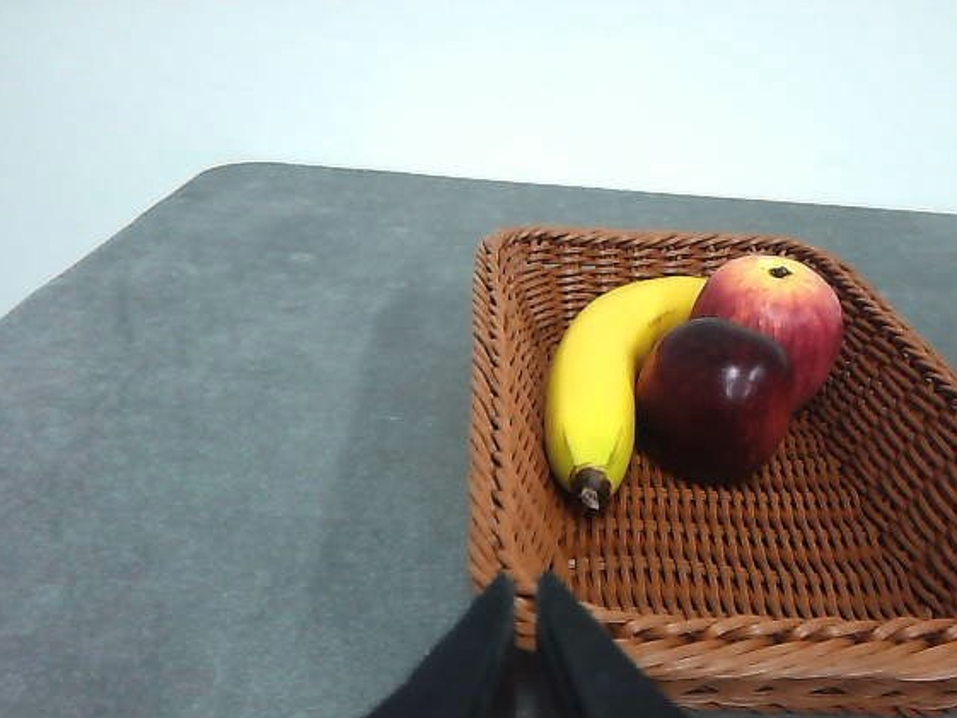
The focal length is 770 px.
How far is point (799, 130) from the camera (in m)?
0.691
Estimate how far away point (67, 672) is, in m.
0.243
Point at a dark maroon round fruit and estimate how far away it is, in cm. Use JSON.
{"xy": [715, 394], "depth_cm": 30.1}
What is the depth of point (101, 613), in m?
0.264
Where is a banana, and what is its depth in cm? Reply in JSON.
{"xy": [603, 384], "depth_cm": 31.7}
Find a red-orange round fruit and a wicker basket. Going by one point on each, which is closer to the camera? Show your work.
Red-orange round fruit: at (773, 302), depth ≈ 33.8 cm
Wicker basket: at (787, 631), depth ≈ 19.5 cm
Compare the depths: 19.5 < 33.8
Answer: wicker basket
